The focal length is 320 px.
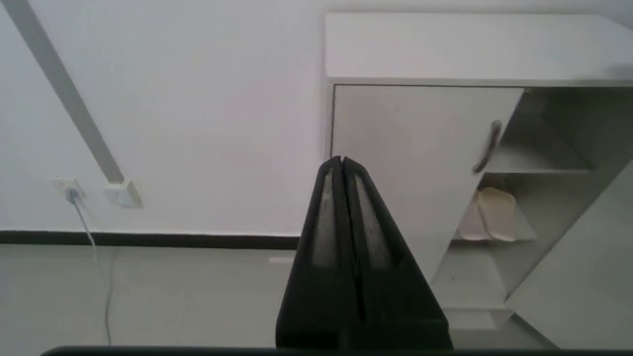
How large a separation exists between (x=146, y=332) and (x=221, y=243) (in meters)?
0.36

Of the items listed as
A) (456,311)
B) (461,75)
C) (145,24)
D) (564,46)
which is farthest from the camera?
(456,311)

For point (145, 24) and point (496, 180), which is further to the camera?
point (496, 180)

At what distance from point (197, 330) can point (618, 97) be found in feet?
4.01

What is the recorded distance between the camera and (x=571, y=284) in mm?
750

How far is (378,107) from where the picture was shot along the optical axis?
46.1 cm

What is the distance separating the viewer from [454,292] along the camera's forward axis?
0.97m

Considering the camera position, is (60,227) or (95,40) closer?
(95,40)

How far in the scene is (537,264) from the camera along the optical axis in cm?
79.5

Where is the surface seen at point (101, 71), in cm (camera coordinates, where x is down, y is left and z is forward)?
(-26.4, 50.6, 76.2)

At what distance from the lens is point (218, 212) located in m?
1.10

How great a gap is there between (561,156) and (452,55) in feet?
1.34

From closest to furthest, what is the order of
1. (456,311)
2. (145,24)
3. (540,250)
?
(145,24) < (540,250) < (456,311)

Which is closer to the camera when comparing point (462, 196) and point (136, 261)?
point (462, 196)

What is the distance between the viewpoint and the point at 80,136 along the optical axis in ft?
2.91

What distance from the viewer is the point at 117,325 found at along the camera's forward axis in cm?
104.5

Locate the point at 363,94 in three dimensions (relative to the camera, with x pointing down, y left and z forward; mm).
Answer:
(-122, -67, 446)

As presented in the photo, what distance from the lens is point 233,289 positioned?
1126 millimetres

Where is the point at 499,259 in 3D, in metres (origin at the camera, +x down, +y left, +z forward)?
(0.238, -0.572, 0.995)

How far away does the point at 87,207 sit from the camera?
1098mm

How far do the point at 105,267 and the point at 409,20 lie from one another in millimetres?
1263

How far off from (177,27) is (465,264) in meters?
1.03

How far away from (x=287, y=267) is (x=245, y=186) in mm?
361
